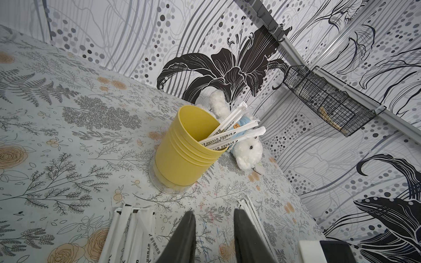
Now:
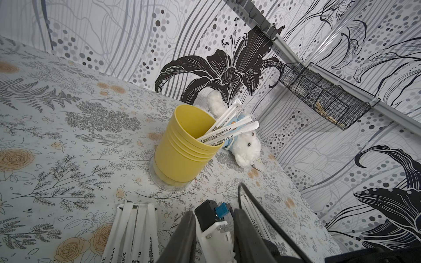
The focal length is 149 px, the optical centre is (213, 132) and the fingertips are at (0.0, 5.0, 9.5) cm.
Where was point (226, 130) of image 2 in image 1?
[230, 133]
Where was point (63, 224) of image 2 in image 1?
[56, 228]
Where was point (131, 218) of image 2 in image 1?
[130, 223]
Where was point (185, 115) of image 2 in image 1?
[188, 116]
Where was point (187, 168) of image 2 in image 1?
[188, 172]
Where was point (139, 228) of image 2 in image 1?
[137, 234]
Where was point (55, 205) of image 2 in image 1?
[48, 208]
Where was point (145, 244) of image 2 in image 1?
[142, 252]
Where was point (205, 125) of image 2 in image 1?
[208, 127]
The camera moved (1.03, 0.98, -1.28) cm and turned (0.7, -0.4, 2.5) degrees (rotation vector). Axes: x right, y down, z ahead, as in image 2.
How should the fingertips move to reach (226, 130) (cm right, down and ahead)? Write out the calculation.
Match in image 1: (230, 133)
Lens distortion: small
Corrected for the turn = (230, 133) rotated by (-0.7, 0.4, -2.5) degrees = (231, 134)
Disparity in x = 231 - 226 = 5 px, too small to triangulate
Depth by eye ≈ 30.9 cm
Right of the camera = (x - centre x) · depth / focal length = (226 - 213) · 30.9 / 149 = 2.7 cm
Down from the camera = (y - centre y) · depth / focal length = (130 - 132) · 30.9 / 149 = -0.4 cm
Offset = (right, down, depth) - fingertips = (2.7, -0.4, 30.9) - (0.0, 5.0, 9.5) = (2.7, -5.4, 21.4) cm
If I closed now, would that point be between the fingertips? no
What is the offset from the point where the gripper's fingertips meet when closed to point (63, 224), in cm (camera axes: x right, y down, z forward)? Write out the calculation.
Match in image 1: (56, 228)
Lens distortion: small
Corrected for the turn = (56, 228) rotated by (-0.7, 0.4, -2.5) degrees = (61, 237)
Disparity in y = 237 - 224 = 13 px
Pixels from centre = 237 - 132 = 105 px
Depth = (focal length · move down - pixels from centre · move ahead) / disparity = (149 · 0.98 - 105 · (-1.28)) / 13 = (146.02 - (-134.4)) / 13 = 280.42 / 13 = 21.6 cm
Right of the camera ≈ -21.8 cm
Down from the camera ≈ 12.6 cm
Offset = (right, down, depth) - fingertips = (-21.8, 12.6, 21.6) - (0.0, 5.0, 9.5) = (-21.8, 7.6, 12.1) cm
If I closed now, would that point be between the fingertips? no
